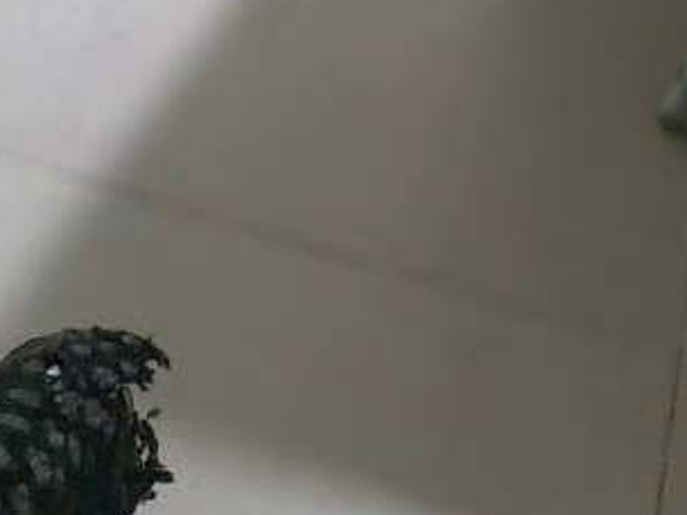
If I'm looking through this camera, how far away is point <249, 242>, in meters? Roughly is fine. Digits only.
0.59

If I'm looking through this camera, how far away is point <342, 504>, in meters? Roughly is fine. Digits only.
0.49

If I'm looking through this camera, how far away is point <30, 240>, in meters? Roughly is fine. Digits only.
0.59

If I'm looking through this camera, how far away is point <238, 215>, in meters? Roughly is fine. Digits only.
0.61

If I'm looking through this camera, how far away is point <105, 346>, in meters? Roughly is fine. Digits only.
0.09

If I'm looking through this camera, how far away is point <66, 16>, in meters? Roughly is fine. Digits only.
0.72

